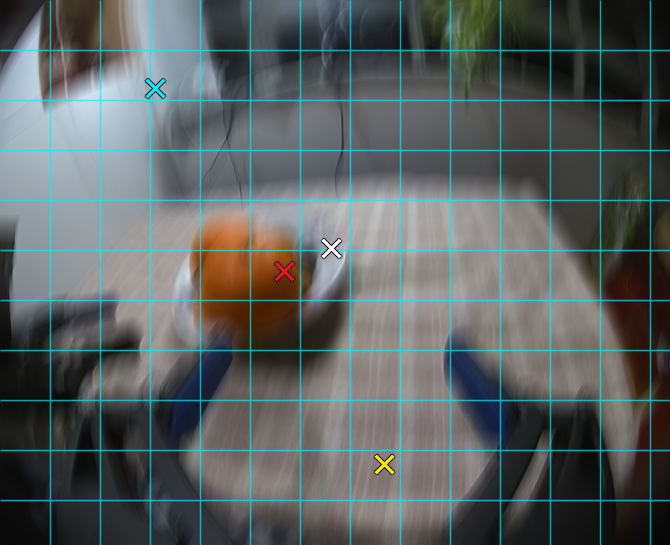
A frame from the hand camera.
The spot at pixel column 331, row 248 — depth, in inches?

9.7

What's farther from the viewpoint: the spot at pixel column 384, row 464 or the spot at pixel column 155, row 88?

spot at pixel column 155, row 88

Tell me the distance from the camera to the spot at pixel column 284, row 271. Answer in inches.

6.3

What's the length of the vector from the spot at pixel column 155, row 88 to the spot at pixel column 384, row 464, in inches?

33.2

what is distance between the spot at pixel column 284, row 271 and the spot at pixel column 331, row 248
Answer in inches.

3.6

